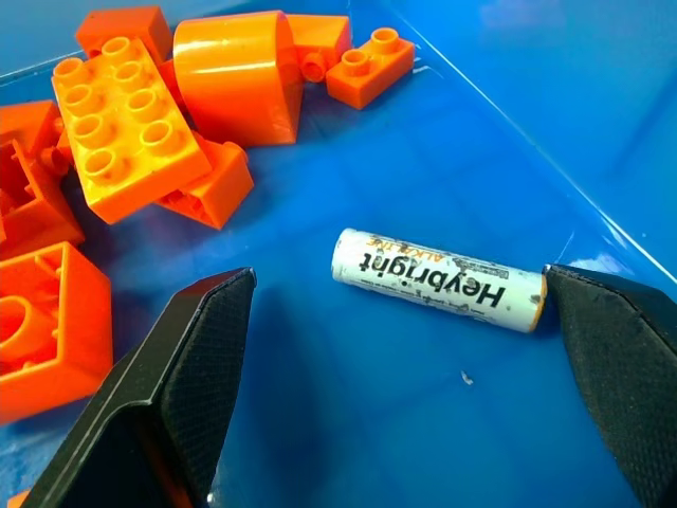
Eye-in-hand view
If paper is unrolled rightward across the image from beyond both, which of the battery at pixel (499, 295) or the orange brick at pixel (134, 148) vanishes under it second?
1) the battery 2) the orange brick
1
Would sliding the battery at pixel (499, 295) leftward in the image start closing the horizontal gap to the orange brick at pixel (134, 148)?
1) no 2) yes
2
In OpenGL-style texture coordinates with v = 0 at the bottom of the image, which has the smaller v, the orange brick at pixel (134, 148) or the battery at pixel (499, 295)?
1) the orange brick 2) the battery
2
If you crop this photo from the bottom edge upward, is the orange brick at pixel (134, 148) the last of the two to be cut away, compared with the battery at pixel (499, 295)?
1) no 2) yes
2
